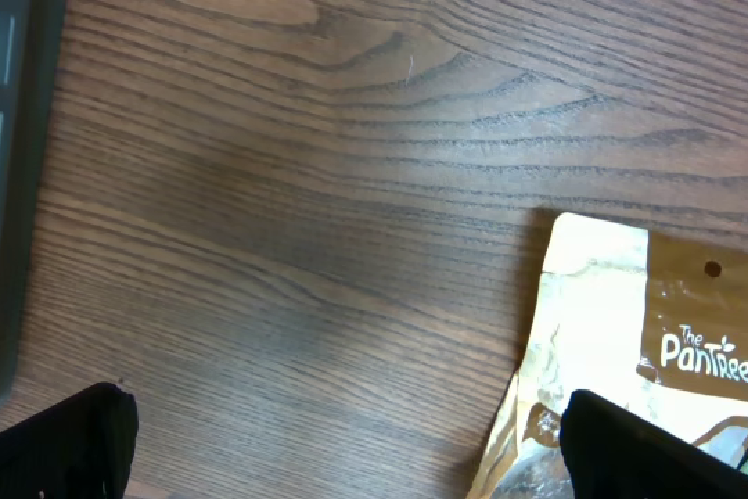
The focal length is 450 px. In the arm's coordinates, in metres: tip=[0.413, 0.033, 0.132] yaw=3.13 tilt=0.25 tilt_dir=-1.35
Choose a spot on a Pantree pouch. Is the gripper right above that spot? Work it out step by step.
Pantree pouch: pixel (657, 334)
Where the gripper would land: (359, 259)
Offset right in the image ≈ 0.128 m
Offset up in the image ≈ -0.021 m
Image right, in the arm's axes = (cos(yaw), sin(yaw)) = (cos(3.13), sin(3.13)) = (-1.000, 0.012)
Image up, in the arm's axes = (-sin(yaw), cos(yaw)) = (-0.012, -1.000)
Move = offset right * image right + offset up * image up = 0.128 * (-1.000, 0.012) + (-0.021) * (-0.012, -1.000) = (-0.128, 0.023) m
New position = tip + move = (0.413, 0.033) + (-0.128, 0.023) = (0.285, 0.056) m
Length of the move = sqrt((-0.128)^2 + 0.023^2) = 0.130 m
Lined up (within 0.02 m)? 0.130 >= 0.02, so no
